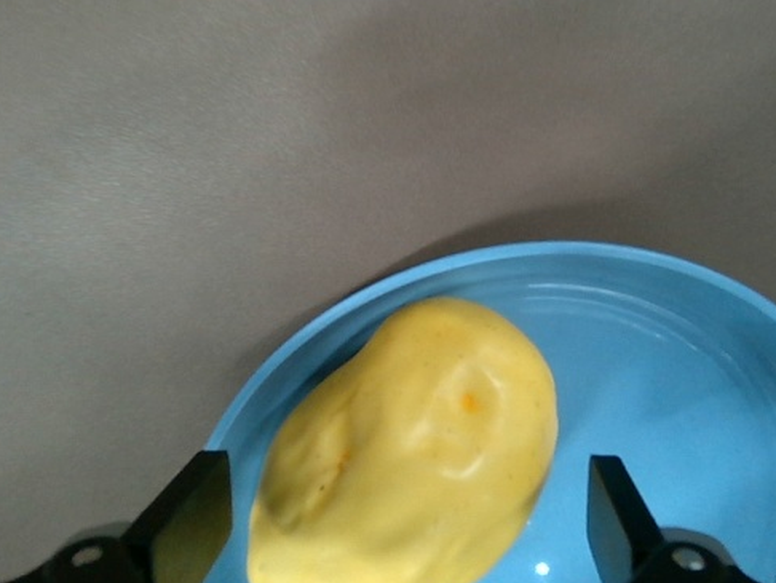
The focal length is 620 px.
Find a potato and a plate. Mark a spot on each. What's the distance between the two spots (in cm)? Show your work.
Potato: pixel (412, 457), depth ≈ 13.9 cm
Plate: pixel (708, 385), depth ≈ 18.1 cm
Gap across the image ≈ 8.4 cm
Depth gap = 18.1 - 13.9 = 4.2 cm
Straight-line distance = sqrt(gap across the image^2 + depth gap^2) = sqrt(8.4^2 + 4.2^2) = 9.4 cm
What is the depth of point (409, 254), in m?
0.177
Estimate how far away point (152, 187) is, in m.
0.171
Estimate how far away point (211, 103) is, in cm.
16.6
